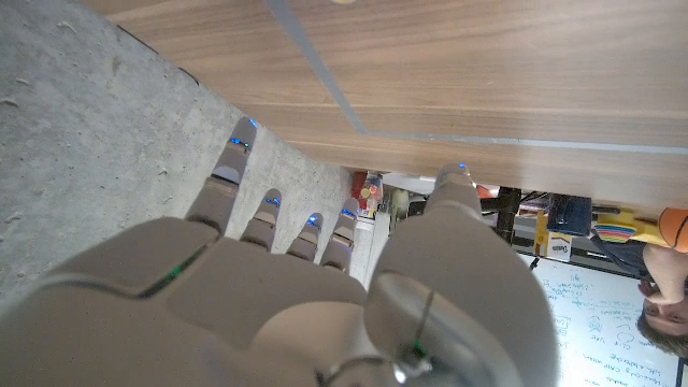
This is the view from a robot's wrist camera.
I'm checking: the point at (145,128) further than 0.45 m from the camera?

no

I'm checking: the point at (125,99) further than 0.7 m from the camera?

no

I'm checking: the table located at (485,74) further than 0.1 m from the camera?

yes

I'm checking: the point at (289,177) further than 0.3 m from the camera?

yes

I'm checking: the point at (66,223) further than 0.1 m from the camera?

yes

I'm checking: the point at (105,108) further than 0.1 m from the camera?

yes

